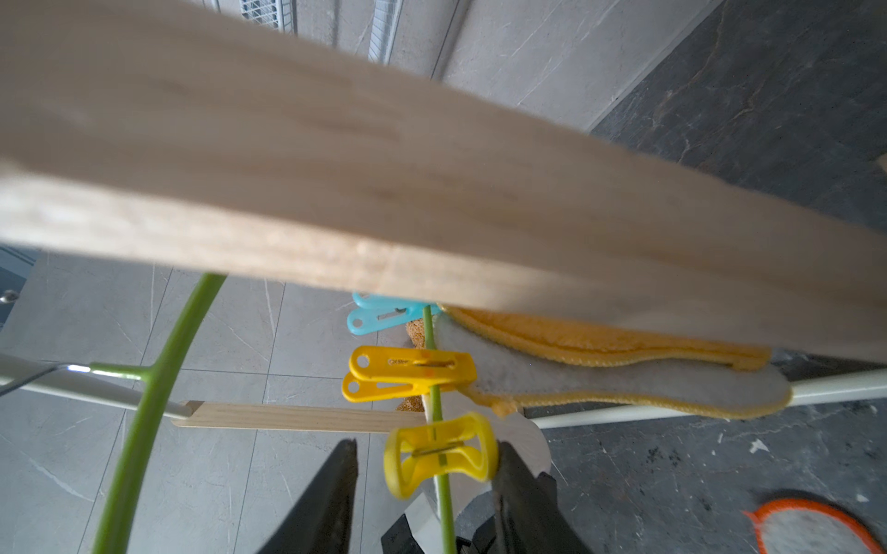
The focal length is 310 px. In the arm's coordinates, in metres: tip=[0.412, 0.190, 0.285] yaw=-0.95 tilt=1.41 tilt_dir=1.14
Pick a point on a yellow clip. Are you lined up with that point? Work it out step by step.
Yellow clip: pixel (440, 453)
Where the gripper would land if lowered straight down: right of the picture
Error right in the picture ≈ -0.015 m
Error up in the picture ≈ 0.002 m
Picture right, in the arm's axes = (cos(yaw), sin(yaw)) = (cos(-0.95), sin(-0.95)) = (0.582, -0.813)
Picture up, in the arm's axes = (-sin(yaw), cos(yaw)) = (0.813, 0.582)
Move = error right × picture right + error up × picture up = -0.015 × (0.582, -0.813) + 0.002 × (0.813, 0.582) = (-0.007, 0.013) m
Goal = tip + move = (0.412, 0.190) + (-0.007, 0.013) = (0.405, 0.203) m
Distance to move = √((-0.007)² + 0.013²) = 0.015 m
Lined up (within 0.02 m)? 0.015 < 0.02, so yes
